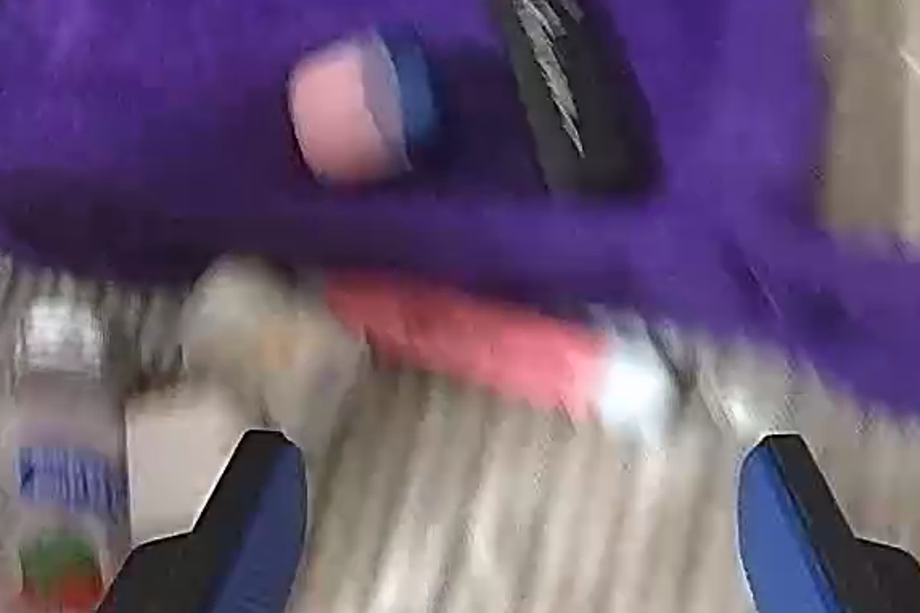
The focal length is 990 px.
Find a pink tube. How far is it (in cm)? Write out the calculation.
Location: (603, 375)
Edges: (323, 290), (675, 398)
Size in pixels = sqrt((675 - 323)**2 + (398 - 290)**2) = 368 px
Physical size ~ 8.0 cm
Depth = focal length * physical size / size in pixels = 990 * 8.0 / 368 = 21.5 cm
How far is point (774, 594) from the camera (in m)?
0.101
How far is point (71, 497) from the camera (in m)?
0.182
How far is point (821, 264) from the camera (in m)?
0.170
